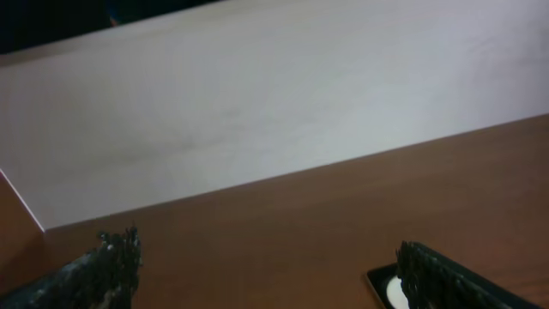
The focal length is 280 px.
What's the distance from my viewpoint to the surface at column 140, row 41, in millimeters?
537 millimeters
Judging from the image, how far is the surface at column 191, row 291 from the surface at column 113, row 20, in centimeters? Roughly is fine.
51 centimeters
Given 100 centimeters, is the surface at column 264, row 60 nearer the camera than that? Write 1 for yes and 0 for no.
1
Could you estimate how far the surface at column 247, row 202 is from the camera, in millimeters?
574 millimeters
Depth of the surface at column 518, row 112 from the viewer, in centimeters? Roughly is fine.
65 centimeters
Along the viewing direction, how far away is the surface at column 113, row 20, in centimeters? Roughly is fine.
53 centimeters
